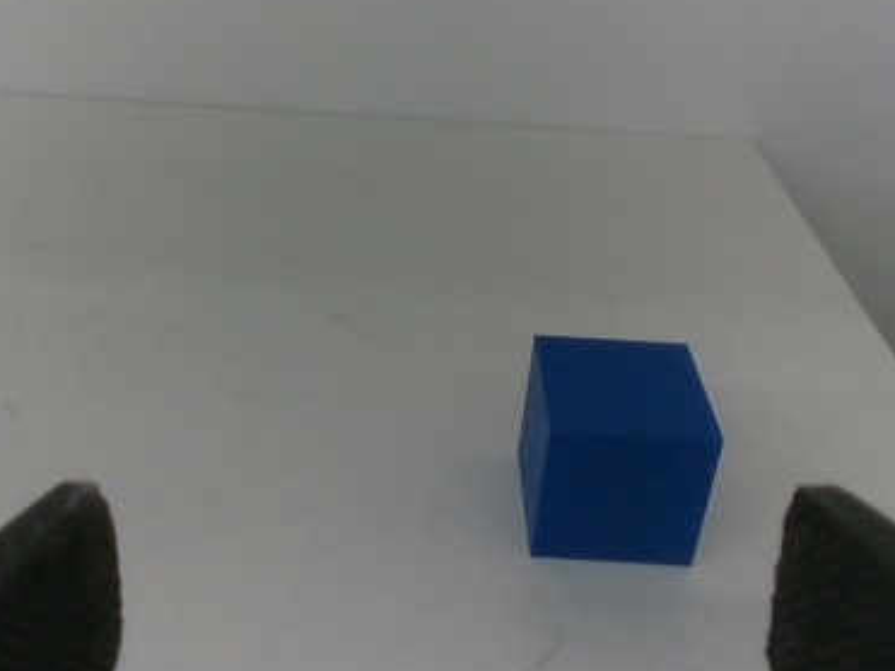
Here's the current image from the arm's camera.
The axial distance from the jaws to the blue cube is 17.9 centimetres.
